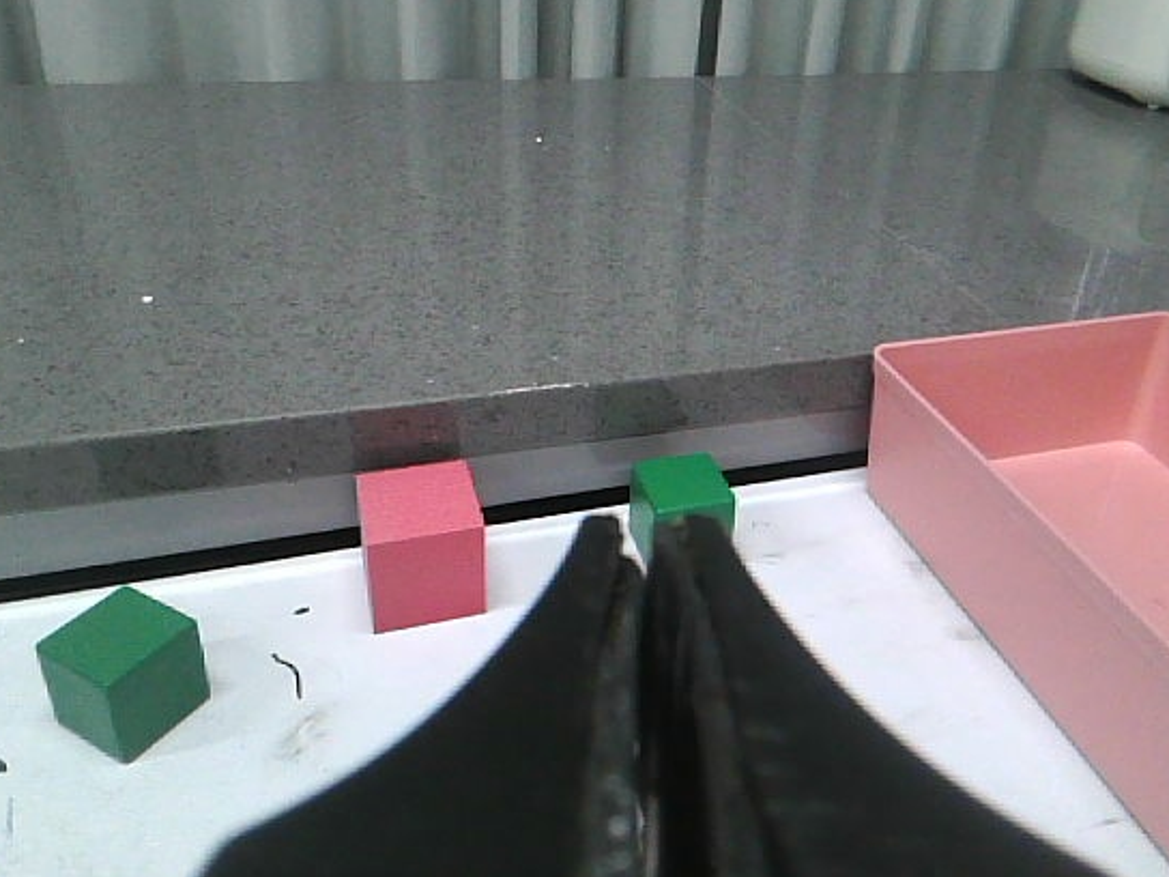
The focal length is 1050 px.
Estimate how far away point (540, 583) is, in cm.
59.3
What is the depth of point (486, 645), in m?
0.549
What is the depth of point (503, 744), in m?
0.072
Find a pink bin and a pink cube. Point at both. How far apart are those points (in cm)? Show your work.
Pink bin: pixel (1120, 491), depth ≈ 70.9 cm
Pink cube: pixel (417, 512), depth ≈ 54.6 cm
Offset in the image plane ≈ 43.3 cm
Depth offset = 70.9 − 54.6 = 16.3 cm
Distance = √(offset in the image plane² + depth offset²) = √(43.3² + 16.3²) = 46.3 cm
